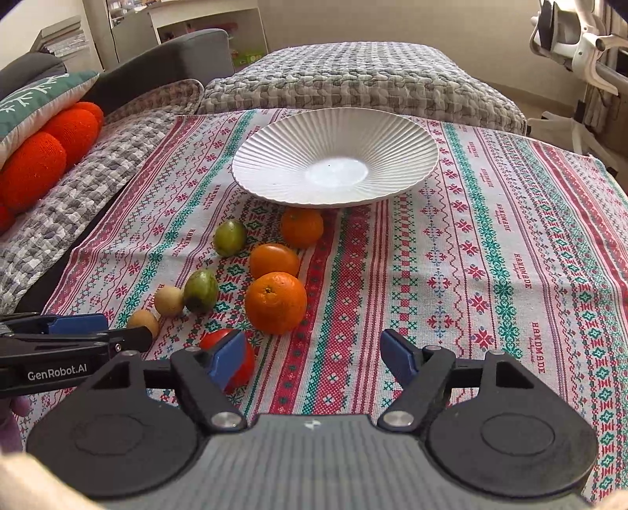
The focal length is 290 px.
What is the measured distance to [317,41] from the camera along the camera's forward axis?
147.7 centimetres

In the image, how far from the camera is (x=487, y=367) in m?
0.074

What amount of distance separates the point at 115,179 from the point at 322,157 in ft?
1.042

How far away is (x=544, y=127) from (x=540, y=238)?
1.318m

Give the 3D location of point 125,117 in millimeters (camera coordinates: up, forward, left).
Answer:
(380, 558, 472)

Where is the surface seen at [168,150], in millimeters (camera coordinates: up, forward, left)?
(184, 398, 226)

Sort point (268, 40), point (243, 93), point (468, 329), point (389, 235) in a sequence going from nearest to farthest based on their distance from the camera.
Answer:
point (468, 329), point (389, 235), point (243, 93), point (268, 40)

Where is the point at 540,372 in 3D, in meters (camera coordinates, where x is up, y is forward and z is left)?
(-0.073, 0.145, -0.158)

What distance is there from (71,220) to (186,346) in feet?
0.956

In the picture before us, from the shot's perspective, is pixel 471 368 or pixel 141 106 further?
pixel 141 106

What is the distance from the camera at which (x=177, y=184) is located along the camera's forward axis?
344mm

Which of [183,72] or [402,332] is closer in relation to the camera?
[402,332]

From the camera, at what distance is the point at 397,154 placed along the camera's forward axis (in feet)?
0.944

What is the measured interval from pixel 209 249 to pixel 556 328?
0.306m

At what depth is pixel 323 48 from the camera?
25.03 inches

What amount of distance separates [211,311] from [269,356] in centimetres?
6.2

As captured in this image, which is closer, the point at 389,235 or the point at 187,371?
the point at 187,371

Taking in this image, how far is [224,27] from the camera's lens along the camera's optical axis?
1366mm

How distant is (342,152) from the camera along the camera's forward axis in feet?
1.075

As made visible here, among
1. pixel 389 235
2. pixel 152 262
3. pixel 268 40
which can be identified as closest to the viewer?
pixel 389 235

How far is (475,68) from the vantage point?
1.333 m

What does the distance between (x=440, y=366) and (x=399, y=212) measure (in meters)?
0.201

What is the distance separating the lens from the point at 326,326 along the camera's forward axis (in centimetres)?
19.8
